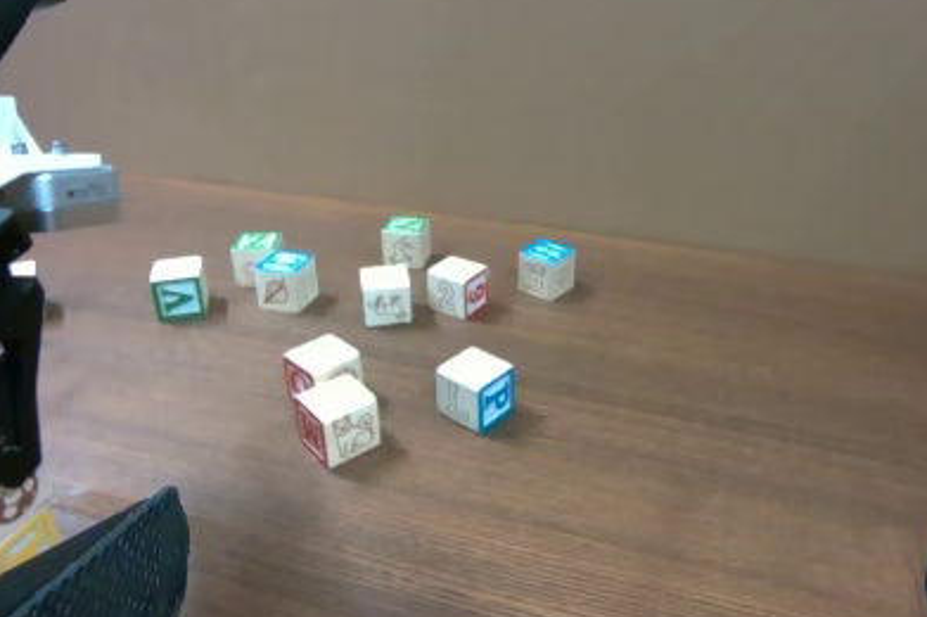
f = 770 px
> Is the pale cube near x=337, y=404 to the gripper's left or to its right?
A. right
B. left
B
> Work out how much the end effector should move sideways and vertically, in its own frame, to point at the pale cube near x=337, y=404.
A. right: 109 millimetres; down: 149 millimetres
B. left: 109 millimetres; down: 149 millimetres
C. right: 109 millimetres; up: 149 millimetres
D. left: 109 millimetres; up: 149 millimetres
B
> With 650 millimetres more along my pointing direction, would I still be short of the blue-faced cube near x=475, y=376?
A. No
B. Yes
A
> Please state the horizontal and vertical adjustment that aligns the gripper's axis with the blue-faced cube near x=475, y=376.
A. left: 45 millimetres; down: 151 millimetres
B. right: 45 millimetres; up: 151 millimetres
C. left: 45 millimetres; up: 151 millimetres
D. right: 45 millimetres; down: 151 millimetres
A
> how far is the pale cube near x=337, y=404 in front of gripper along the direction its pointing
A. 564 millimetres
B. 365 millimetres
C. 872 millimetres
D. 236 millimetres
D
